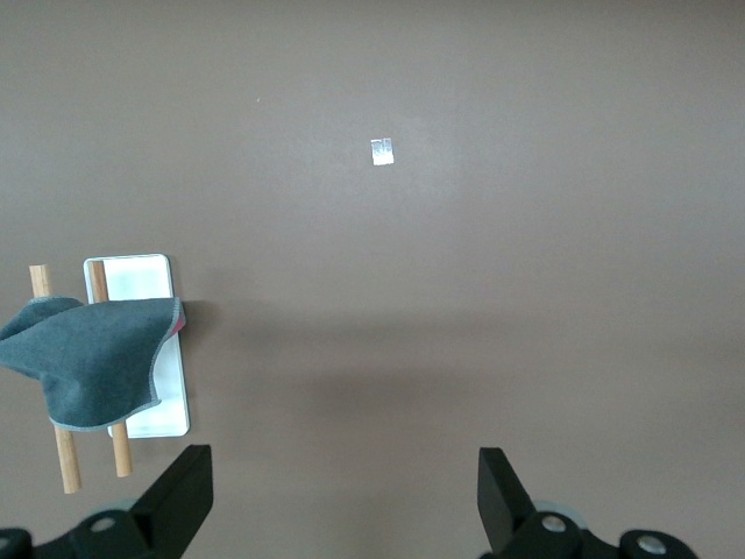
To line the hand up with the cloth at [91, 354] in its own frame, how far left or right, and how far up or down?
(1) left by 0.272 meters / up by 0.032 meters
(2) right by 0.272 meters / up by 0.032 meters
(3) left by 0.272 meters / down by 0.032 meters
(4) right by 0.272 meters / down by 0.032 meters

3

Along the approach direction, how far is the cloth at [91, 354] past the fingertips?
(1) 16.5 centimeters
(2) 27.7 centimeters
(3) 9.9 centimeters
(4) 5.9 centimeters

2

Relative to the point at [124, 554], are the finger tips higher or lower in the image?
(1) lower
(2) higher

2

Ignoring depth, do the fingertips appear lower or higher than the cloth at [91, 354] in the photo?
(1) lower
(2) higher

1

